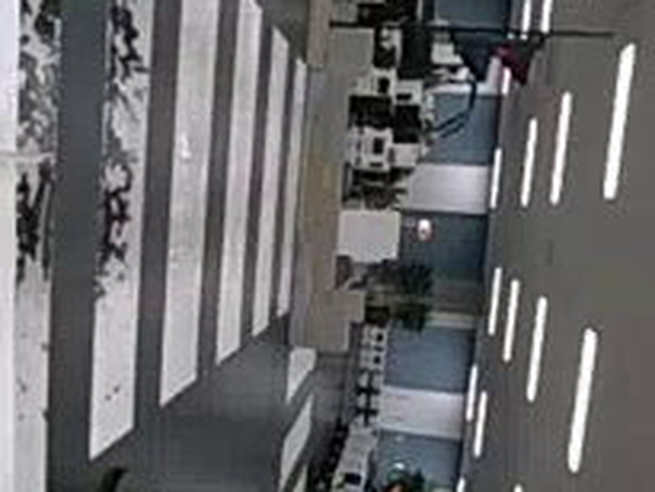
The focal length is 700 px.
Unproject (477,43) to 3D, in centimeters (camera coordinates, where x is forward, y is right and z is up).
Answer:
(632.5, 126.2, 174.3)

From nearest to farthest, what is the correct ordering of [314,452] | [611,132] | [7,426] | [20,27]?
1. [7,426]
2. [20,27]
3. [611,132]
4. [314,452]

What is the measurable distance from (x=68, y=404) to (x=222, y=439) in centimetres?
230.0

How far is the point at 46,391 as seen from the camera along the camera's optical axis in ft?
6.993

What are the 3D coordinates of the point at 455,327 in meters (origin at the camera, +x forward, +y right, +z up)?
(14.292, 2.500, -1.658)

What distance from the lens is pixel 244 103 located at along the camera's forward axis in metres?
4.315

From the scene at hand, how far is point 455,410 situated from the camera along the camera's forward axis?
1422.0 cm

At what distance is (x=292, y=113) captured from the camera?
591.0 centimetres

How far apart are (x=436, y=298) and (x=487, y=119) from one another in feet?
11.932

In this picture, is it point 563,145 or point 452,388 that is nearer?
point 563,145

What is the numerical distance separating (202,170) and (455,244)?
11.183 meters

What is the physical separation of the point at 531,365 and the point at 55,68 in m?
7.765

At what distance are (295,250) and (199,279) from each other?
116.52 inches

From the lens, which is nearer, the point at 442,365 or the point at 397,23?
the point at 397,23

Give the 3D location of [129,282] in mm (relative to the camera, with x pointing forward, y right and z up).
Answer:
(2742, -809, -149)

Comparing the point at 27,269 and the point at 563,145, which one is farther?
the point at 563,145

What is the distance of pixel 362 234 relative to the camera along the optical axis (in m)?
8.970

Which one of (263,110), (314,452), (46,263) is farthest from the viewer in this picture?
(314,452)

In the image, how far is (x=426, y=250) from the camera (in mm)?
14376

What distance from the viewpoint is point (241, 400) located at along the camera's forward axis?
16.164ft

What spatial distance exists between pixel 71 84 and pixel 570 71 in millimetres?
7377

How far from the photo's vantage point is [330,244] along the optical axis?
777.0 centimetres

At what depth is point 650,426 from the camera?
466.3 centimetres
